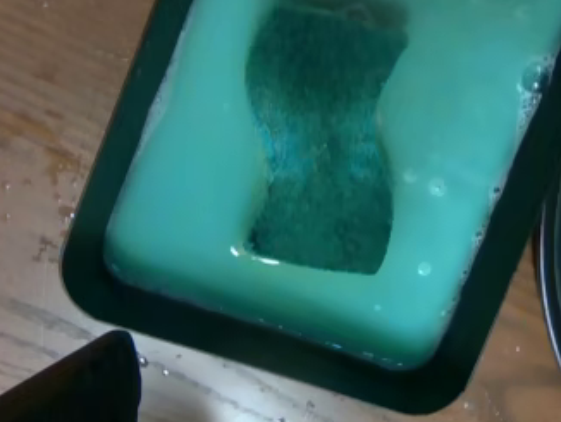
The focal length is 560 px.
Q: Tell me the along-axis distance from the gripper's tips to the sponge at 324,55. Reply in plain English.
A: In the pointing direction, the distance still to close between the jaws and the sponge at 324,55 is 18 cm.
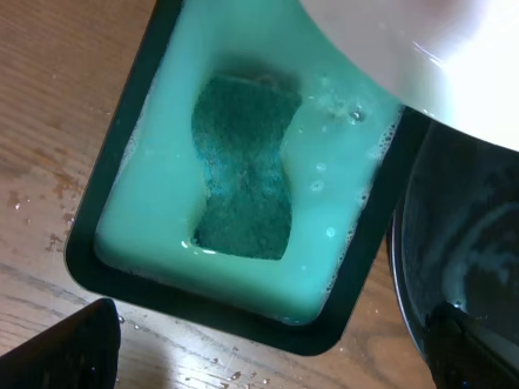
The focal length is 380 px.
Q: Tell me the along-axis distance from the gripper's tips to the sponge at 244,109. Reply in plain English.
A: In the pointing direction, the distance still to close between the jaws and the sponge at 244,109 is 18 cm.
